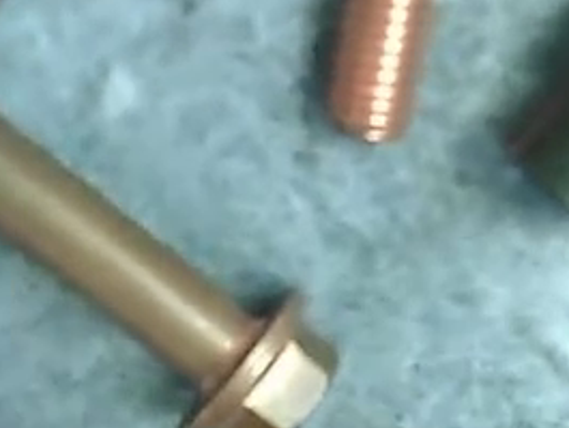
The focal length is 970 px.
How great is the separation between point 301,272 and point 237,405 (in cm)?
1.9

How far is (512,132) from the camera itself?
0.345 feet

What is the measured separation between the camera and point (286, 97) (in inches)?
4.17

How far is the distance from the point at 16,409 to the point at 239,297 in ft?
0.099

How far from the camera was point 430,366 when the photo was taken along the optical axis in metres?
0.114

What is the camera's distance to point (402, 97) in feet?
0.325

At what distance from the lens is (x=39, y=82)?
0.352 feet

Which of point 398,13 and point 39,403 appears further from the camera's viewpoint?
point 39,403

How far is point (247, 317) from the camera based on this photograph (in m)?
0.105

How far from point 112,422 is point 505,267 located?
0.166 ft

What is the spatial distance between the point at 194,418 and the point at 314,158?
3.1 centimetres

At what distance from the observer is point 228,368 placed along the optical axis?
0.102m

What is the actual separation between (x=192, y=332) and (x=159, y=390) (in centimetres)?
1.7

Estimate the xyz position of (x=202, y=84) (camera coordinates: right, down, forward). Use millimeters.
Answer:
(-8, -13, 106)

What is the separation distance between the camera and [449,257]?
4.32 inches

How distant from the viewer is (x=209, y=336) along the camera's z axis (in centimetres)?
10.2

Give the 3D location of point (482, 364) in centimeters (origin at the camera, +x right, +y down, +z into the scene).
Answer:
(2.4, 1.8, 11.3)

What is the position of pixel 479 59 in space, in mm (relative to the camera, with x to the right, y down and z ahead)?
(21, -17, 103)

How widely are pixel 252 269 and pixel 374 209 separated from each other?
0.051 feet
